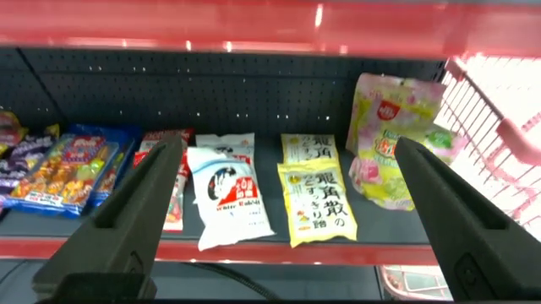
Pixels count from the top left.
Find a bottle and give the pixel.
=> not in frame
Say the depth of the yellow bag located at (313, 198). Answer in centimeters. Round it. Number only.
=> 52
Distance, pixel (294, 207) to pixel (383, 241) (centimeters)? Round it. Number only.
=> 16
In this photo, does the white bag located at (224, 194) lie less than 100 cm from the point the shot was taken from? Return a boolean.
=> true
